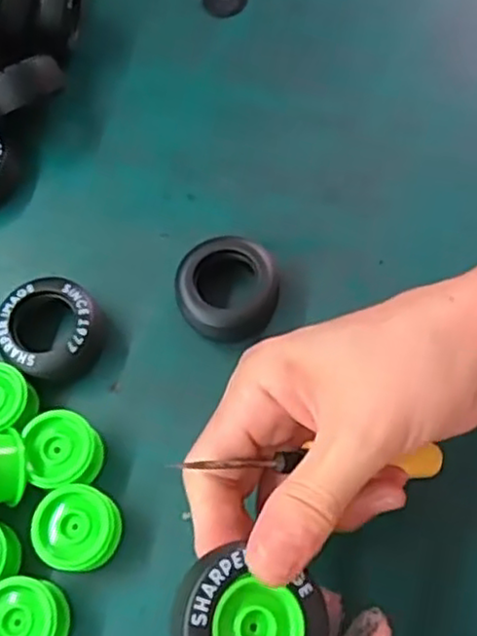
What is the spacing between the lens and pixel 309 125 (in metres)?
0.40

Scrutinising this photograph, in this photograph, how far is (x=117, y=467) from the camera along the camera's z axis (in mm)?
316

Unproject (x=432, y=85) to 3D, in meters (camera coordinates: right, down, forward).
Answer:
(0.114, -0.136, 0.406)

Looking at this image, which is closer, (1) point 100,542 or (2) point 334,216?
(1) point 100,542

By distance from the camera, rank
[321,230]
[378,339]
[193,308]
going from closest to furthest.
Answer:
[378,339] < [193,308] < [321,230]

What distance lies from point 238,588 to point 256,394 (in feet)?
0.21

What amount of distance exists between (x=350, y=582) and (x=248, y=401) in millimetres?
107

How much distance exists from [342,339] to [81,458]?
5.14 inches

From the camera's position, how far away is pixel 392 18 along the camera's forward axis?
41.8 cm

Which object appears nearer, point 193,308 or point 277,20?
point 193,308

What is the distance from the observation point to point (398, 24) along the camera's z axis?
41.7 cm

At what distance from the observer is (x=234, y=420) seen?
0.801ft

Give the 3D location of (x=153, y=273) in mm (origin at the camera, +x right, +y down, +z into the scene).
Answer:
(-44, -23, 356)

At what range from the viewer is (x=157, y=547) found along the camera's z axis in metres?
0.30

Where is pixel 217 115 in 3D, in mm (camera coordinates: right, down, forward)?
(-12, -117, 398)

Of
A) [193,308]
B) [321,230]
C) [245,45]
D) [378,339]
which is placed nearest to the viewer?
[378,339]

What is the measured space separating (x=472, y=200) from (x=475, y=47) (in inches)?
4.18

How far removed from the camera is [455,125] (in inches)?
15.43

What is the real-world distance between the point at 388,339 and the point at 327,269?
124 millimetres

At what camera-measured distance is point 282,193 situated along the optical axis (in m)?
0.37

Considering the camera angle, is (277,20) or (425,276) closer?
(425,276)

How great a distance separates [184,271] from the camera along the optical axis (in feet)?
1.10

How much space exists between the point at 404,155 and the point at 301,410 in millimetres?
202
